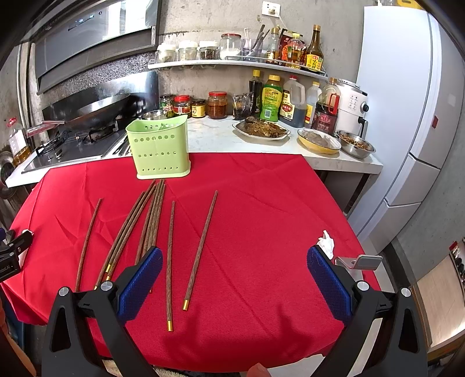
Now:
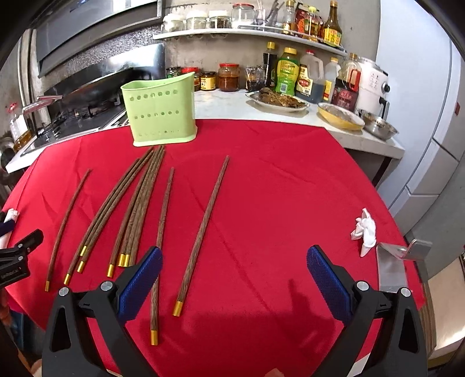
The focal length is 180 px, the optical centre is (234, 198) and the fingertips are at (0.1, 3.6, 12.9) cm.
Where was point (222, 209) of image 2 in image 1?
[214, 236]
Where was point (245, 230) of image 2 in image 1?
[231, 252]
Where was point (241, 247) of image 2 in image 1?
[230, 266]
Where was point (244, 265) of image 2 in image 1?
[233, 280]
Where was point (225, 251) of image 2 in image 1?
[218, 269]
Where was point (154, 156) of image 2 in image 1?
[157, 190]
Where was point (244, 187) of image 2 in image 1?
[230, 217]
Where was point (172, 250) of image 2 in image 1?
[178, 268]
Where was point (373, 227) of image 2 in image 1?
[330, 245]
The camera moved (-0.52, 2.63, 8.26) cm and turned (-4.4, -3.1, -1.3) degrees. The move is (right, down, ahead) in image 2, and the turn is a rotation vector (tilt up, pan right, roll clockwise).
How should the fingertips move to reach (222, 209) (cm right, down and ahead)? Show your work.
In image 1: (214, 236)
Lens distortion: too large to triangulate
Estimated depth ≈ 23.0 cm
Right of the camera = (x - centre x) × depth / focal length = (222 - 234) × 23.0 / 180 = -1.5 cm
Down from the camera = (y - centre y) × depth / focal length = (209 - 198) × 23.0 / 180 = 1.4 cm
From the fingertips = (right, down, depth) - fingertips = (-1.5, 1.4, 23.0) - (0.1, 3.6, 12.9) = (-1.6, -2.2, 10.1) cm
Between the fingers? no
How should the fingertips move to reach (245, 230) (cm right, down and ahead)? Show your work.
In image 1: (231, 252)
Lens distortion: small
Corrected for the turn = (231, 252) rotated by (4.4, 3.1, 1.3) degrees = (240, 237)
Disparity in y = 237 - 230 = 7 px, too small to triangulate
Estimated depth ≈ 20.9 cm
Right of the camera ≈ 1.3 cm
Down from the camera ≈ 3.9 cm
From the fingertips = (right, down, depth) - fingertips = (1.3, 3.9, 20.9) - (0.1, 3.6, 12.9) = (1.2, 0.3, 8.0) cm
Between the fingers? no
